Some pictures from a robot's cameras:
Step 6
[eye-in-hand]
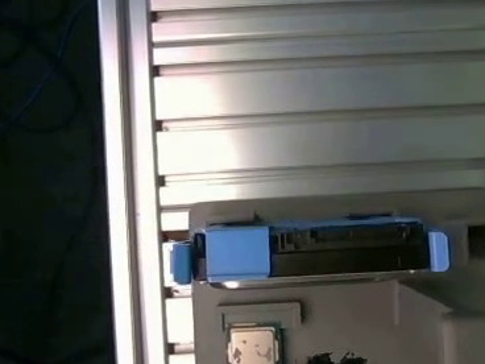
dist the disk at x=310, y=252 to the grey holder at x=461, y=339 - 3.1 inches
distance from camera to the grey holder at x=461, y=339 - 8.6 inches
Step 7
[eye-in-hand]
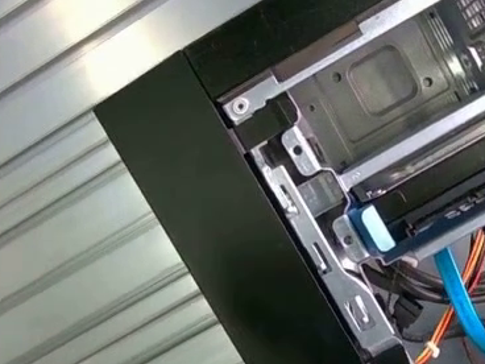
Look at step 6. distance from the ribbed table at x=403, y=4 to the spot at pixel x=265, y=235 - 9.6 inches
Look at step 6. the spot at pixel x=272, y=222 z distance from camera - 14.3 inches
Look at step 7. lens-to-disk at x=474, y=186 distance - 7.2 inches
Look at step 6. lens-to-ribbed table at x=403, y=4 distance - 14.6 inches
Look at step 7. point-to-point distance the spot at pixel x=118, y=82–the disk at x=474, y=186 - 10.0 inches
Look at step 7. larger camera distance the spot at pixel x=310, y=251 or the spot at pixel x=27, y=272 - The spot at pixel x=27, y=272
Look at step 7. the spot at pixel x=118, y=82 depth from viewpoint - 14.3 inches
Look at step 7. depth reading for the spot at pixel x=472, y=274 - 10.6 inches
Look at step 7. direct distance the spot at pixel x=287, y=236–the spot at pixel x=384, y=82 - 7.8 inches
